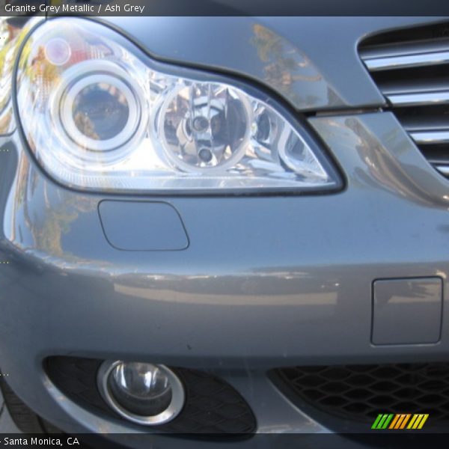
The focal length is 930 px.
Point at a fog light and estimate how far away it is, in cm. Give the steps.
Pixel: (141, 391)
Opposite edges: (98, 376), (182, 405)
Size in pixels = √((182 − 98)² + (405 − 376)²) = 89 px
Actual size ≈ 11.4 cm
Depth = focal length × actual size ÷ size in pixels = 930 × 11.4 ÷ 89 = 119.1 cm
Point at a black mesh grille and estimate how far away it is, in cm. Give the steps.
Pixel: (194, 414)
Opposite edges: (46, 372), (254, 418)
Size in pixels = √((254 − 46)² + (418 − 372)²) = 213 px
Actual size ≈ 27.1 cm
Depth = focal length × actual size ÷ size in pixels = 930 × 27.1 ÷ 213 = 118.3 cm
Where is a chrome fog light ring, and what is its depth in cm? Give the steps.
Pixel: (137, 417)
Opposite edges: (97, 382), (182, 406)
Size in pixels = √((182 − 97)² + (406 − 382)²) = 88 px
Actual size ≈ 11.3 cm
Depth = focal length × actual size ÷ size in pixels = 930 × 11.3 ÷ 88 = 119.4 cm
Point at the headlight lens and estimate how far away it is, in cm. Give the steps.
Pixel: (152, 121)
Opposite edges: (17, 81), (338, 179)
Size in pixels = √((338 − 17)² + (179 − 81)²) = 336 px
Actual size ≈ 42.3 cm
Depth = focal length × actual size ÷ size in pixels = 930 × 42.3 ÷ 336 = 117.1 cm
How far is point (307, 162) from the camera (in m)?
1.13
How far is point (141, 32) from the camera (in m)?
1.18
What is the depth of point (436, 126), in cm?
113.1
